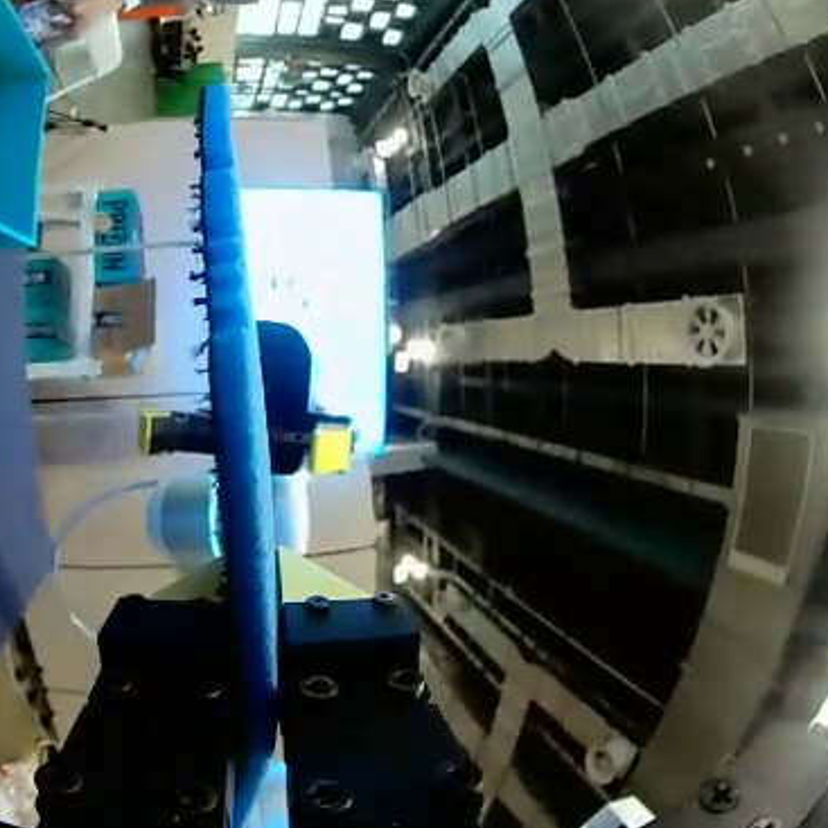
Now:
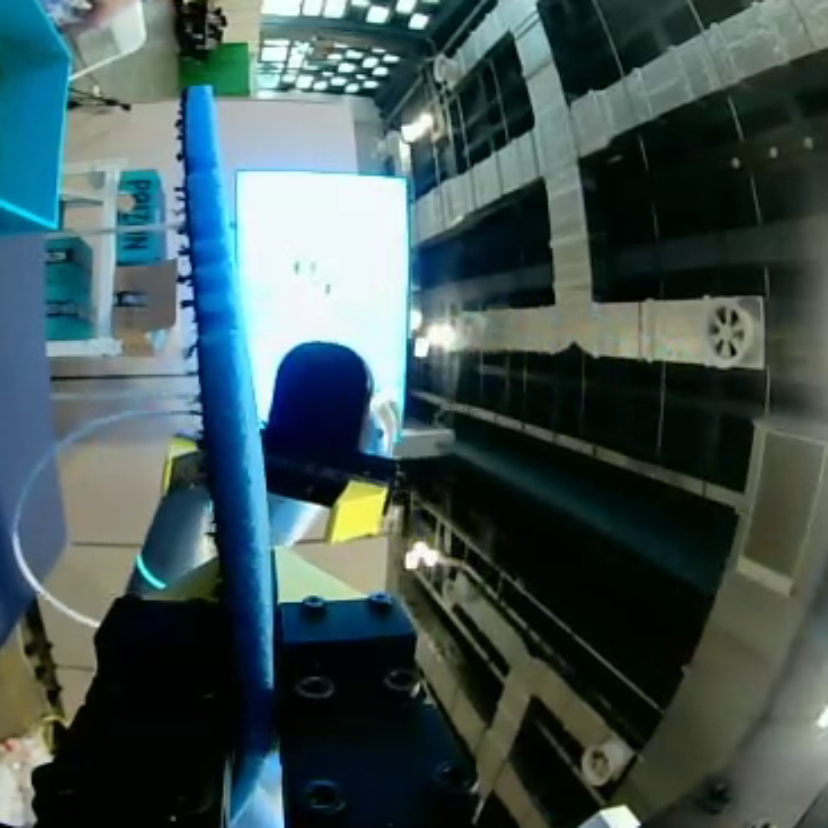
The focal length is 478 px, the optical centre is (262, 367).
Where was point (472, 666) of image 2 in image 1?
[467, 675]
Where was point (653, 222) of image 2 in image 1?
[629, 226]
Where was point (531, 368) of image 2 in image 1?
[512, 378]
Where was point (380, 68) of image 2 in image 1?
[354, 85]
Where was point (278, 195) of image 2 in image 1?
[255, 211]
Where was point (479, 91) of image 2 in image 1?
[453, 104]
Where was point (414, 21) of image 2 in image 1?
[387, 37]
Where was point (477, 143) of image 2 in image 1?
[451, 156]
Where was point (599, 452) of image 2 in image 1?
[583, 456]
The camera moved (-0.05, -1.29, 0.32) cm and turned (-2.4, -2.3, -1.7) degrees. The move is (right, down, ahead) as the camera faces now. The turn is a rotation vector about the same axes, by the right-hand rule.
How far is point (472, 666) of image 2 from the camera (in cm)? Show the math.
Same point in image 1: (467, 675)
Lens distortion: too large to triangulate
Depth: about 530.4 cm
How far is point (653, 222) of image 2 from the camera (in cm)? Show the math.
Same point in image 1: (629, 226)
Lens distortion: too large to triangulate
Depth: about 318.2 cm
